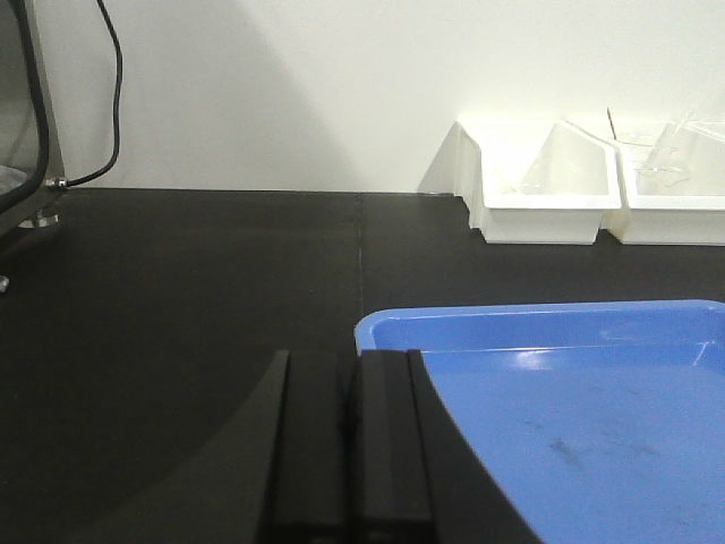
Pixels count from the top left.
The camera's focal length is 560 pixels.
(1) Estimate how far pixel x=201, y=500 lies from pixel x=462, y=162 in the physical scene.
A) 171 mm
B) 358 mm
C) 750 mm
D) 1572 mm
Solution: C
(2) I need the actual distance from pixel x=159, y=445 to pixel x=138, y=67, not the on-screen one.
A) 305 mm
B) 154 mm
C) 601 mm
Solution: C
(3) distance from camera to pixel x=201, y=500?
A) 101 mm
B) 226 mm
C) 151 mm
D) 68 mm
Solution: D
